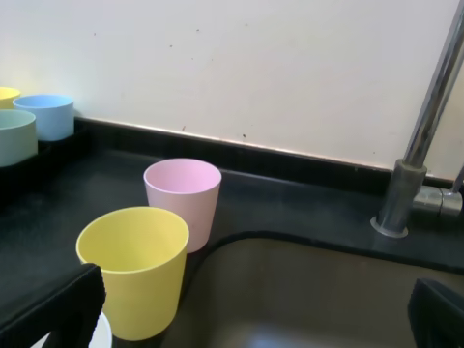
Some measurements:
Viewing this photo upside down, on which side of the faucet does the yellow cup at (132, 242) appear: right or left?
(A) left
(B) right
(B) right

For the faucet to be deleted by the crop, which half of the frame should be trimmed off, left or right?
(A) right
(B) left
(A) right

Because of the yellow cup at (132, 242), which side of the frame is the risky lane, left or right?
(A) right
(B) left
(B) left

